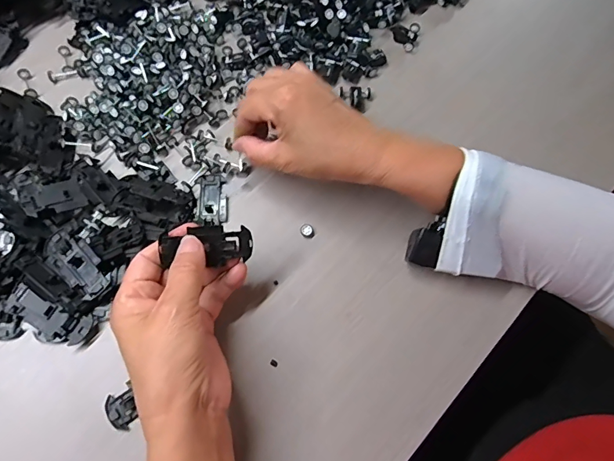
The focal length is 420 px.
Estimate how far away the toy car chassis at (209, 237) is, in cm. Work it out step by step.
Edges: (158, 248), (253, 245)
Actual size ≈ 6.9 cm
Size in pixels = sqrt((253 - 158)^2 + (248 - 245)^2) = 95 px
Distance = focal length * actual size / size in pixels = 420 * 6.9 / 95 = 30.5 cm
